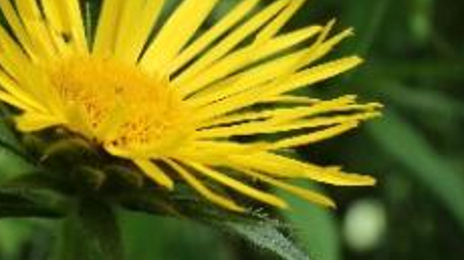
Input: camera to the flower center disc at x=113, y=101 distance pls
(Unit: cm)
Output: 37.2
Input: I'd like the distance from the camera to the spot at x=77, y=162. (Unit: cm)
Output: 36.6
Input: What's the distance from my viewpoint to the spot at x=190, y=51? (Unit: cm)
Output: 39.8
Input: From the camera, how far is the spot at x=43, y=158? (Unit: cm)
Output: 36.5
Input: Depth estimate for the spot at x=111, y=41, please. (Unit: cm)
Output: 39.6
